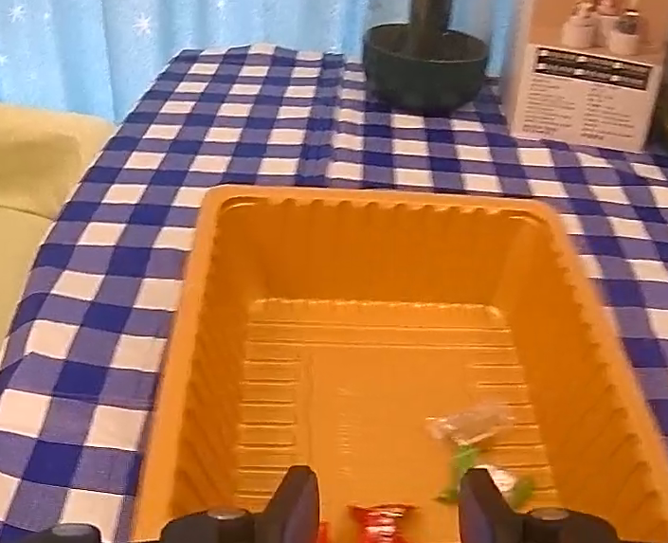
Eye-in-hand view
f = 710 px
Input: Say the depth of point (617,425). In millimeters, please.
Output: Approximately 298 mm.
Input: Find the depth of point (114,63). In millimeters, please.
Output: I'd estimate 1103 mm.
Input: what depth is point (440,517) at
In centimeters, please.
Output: I'd say 31.9 cm.
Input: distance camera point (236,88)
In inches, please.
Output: I'd estimate 27.6 in.
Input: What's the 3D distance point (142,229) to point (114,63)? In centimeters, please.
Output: About 72.7 cm.
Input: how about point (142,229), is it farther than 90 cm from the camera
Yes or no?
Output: No
